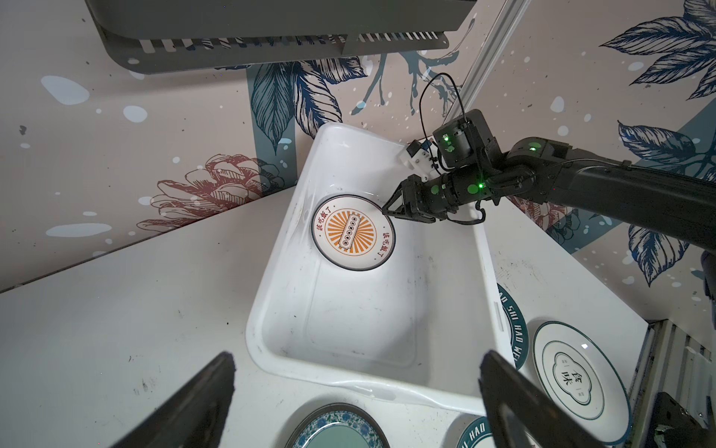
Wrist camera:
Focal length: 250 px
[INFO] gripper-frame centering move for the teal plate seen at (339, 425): left by 0.021 meters, then down by 0.307 meters
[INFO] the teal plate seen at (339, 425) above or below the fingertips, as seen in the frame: below
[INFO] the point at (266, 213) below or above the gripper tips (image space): above
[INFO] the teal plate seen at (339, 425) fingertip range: 0.334 meters
